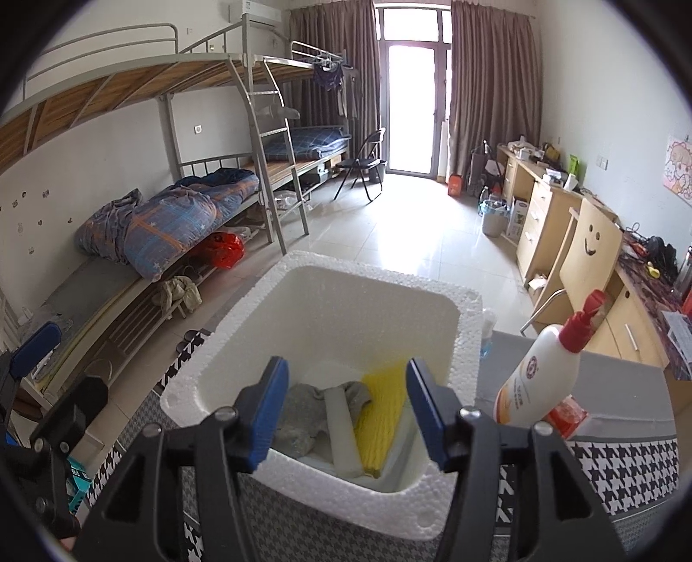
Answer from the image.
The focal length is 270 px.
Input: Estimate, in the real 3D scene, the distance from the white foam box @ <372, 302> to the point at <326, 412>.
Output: 11.9 centimeters
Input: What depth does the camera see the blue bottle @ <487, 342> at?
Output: 22.6 centimeters
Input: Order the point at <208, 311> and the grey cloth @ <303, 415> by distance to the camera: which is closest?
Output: the grey cloth @ <303, 415>
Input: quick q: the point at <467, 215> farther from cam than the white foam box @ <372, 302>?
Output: yes
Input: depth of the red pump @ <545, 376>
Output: 16.7 centimeters
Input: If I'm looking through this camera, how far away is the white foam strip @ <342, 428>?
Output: 21.7 centimeters
